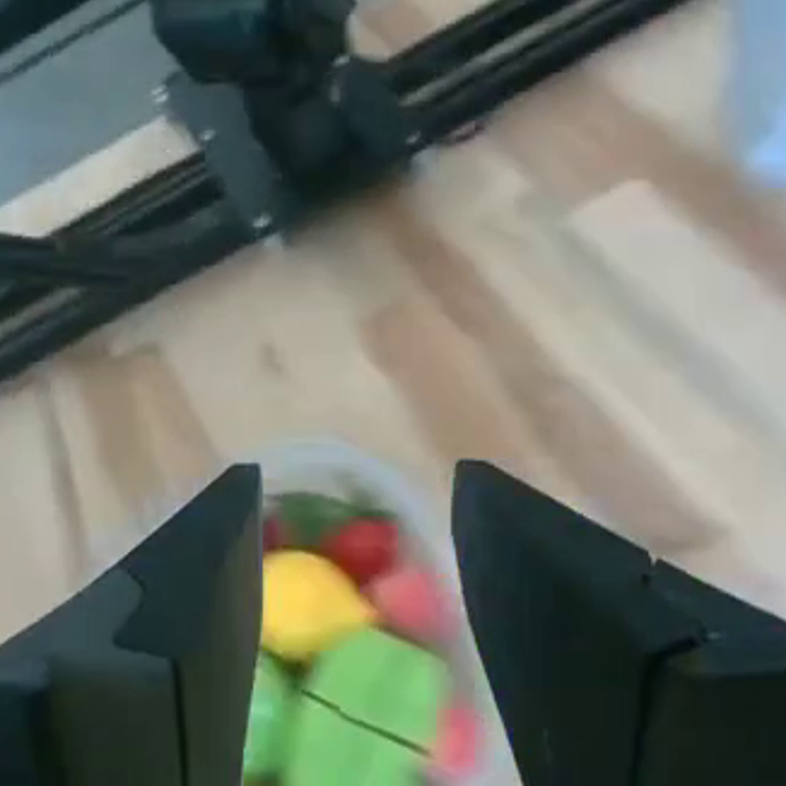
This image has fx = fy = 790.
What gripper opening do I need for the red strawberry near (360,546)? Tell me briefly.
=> The red strawberry near (360,546): about 2.7 centimetres.
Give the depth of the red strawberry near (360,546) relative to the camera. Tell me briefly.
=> Estimated at 31.4 centimetres.
